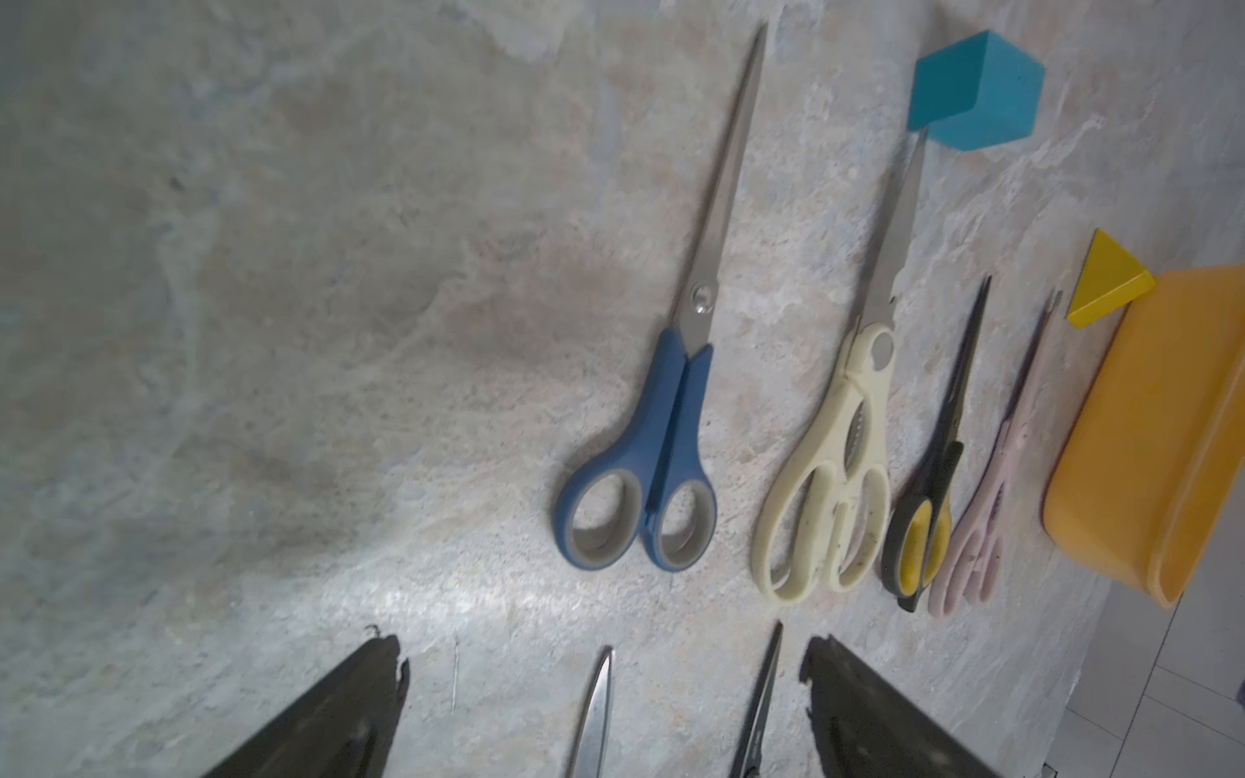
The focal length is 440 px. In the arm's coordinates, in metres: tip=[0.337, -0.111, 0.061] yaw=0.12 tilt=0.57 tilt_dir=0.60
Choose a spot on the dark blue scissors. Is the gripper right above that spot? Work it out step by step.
Dark blue scissors: pixel (654, 455)
Spot straight below the gripper: (528, 546)
Gap right in the picture ≈ 0.040 m
Gap up in the picture ≈ 0.024 m
Picture right, in the arm's axes = (cos(yaw), sin(yaw)) = (cos(0.12), sin(0.12)) = (0.993, 0.120)
Picture up, in the arm's axes = (-sin(yaw), cos(yaw)) = (-0.120, 0.993)
Move = gap right × picture right + gap up × picture up = 0.040 × (0.993, 0.120) + 0.024 × (-0.120, 0.993) = (0.037, 0.029) m
Goal = tip + move = (0.337, -0.111) + (0.037, 0.029) = (0.374, -0.082) m
Length of the move = √(0.037² + 0.029²) = 0.047 m
Lined up (within 0.02 m)? 0.047 ≥ 0.02, so no
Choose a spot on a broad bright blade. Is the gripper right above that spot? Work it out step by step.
Broad bright blade: pixel (698, 298)
Spot straight below the gripper: (528, 546)
Gap right in the picture ≈ 0.060 m
Gap up in the picture ≈ 0.071 m
Picture right, in the arm's axes = (cos(yaw), sin(yaw)) = (cos(0.12), sin(0.12)) = (0.993, 0.120)
Picture up, in the arm's axes = (-sin(yaw), cos(yaw)) = (-0.120, 0.993)
Move = gap right × picture right + gap up × picture up = 0.060 × (0.993, 0.120) + 0.071 × (-0.120, 0.993) = (0.051, 0.078) m
Goal = tip + move = (0.337, -0.111) + (0.051, 0.078) = (0.388, -0.033) m
Length of the move = √(0.051² + 0.078²) = 0.093 m
Lined up (within 0.02 m)? 0.093 ≥ 0.02, so no
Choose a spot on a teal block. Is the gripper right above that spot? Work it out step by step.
Teal block: pixel (979, 79)
Spot straight below the gripper: (528, 546)
Gap right in the picture ≈ 0.168 m
Gap up in the picture ≈ 0.145 m
Picture right, in the arm's axes = (cos(yaw), sin(yaw)) = (cos(0.12), sin(0.12)) = (0.993, 0.120)
Picture up, in the arm's axes = (-sin(yaw), cos(yaw)) = (-0.120, 0.993)
Move = gap right × picture right + gap up × picture up = 0.168 × (0.993, 0.120) + 0.145 × (-0.120, 0.993) = (0.149, 0.164) m
Goal = tip + move = (0.337, -0.111) + (0.149, 0.164) = (0.486, 0.053) m
Length of the move = √(0.149² + 0.164²) = 0.222 m
Lined up (within 0.02 m)? 0.222 ≥ 0.02, so no
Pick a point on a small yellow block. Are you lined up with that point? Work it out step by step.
Small yellow block: pixel (1117, 279)
Spot straight below the gripper: (528, 546)
Gap right in the picture ≈ 0.393 m
Gap up in the picture ≈ 0.085 m
Picture right, in the arm's axes = (cos(yaw), sin(yaw)) = (cos(0.12), sin(0.12)) = (0.993, 0.120)
Picture up, in the arm's axes = (-sin(yaw), cos(yaw)) = (-0.120, 0.993)
Move = gap right × picture right + gap up × picture up = 0.393 × (0.993, 0.120) + 0.085 × (-0.120, 0.993) = (0.380, 0.132) m
Goal = tip + move = (0.337, -0.111) + (0.380, 0.132) = (0.717, 0.021) m
Length of the move = √(0.380² + 0.132²) = 0.402 m
Lined up (within 0.02 m)? 0.402 ≥ 0.02, so no
